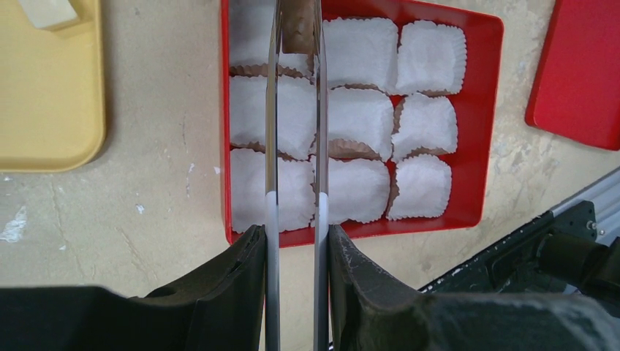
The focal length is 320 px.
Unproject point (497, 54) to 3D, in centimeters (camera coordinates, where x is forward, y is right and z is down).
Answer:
(29.0, 17.1, -11.6)

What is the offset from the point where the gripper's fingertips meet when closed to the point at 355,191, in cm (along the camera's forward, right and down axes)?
(17.2, 4.9, -1.1)

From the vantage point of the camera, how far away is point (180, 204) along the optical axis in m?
0.28

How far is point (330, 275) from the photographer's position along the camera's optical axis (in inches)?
3.38

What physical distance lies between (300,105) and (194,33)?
0.10 metres

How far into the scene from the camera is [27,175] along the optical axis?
0.771 ft

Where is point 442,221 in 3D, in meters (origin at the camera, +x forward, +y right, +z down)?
(0.333, 0.136, 0.046)

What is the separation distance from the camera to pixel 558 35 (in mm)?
385

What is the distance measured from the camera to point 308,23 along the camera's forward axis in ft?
0.53

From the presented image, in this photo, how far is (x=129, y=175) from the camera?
0.848 ft

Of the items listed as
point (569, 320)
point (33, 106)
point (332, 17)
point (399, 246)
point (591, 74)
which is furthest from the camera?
point (591, 74)

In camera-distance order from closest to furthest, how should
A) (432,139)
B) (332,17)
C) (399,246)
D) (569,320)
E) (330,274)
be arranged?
(569,320) → (330,274) → (332,17) → (432,139) → (399,246)

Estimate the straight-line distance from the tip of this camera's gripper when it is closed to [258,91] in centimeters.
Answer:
16.0

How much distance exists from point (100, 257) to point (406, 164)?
0.29 metres

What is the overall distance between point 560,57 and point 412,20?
236mm

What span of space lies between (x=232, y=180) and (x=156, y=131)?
7.4 centimetres

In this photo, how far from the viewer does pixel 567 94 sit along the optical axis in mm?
409

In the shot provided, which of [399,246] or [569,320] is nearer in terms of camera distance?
[569,320]

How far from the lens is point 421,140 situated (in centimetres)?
32.8

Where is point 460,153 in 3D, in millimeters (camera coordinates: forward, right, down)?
(334, 156, -26)

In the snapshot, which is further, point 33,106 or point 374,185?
point 374,185

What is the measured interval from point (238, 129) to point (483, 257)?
350 millimetres

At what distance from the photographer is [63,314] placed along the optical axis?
0.03 m

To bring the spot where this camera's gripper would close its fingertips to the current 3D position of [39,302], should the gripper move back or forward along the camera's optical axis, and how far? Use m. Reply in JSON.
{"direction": "back", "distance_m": 0.116}

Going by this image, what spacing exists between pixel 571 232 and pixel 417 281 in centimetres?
25.7

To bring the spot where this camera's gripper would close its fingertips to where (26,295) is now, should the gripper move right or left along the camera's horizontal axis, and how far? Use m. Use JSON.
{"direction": "left", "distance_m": 0.023}

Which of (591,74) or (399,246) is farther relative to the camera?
(591,74)
